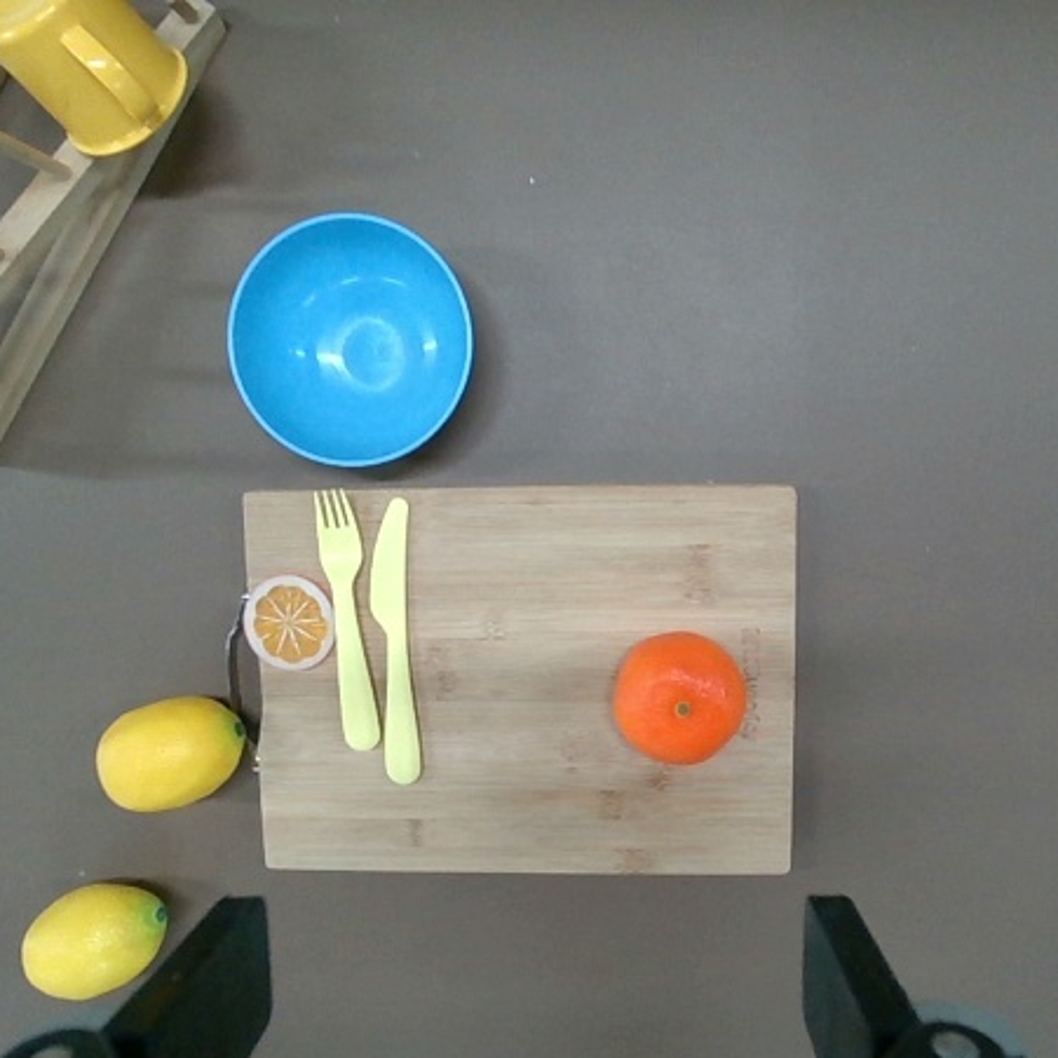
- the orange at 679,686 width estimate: 71 millimetres
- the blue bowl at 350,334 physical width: 132 millimetres
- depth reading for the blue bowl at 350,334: 526 millimetres
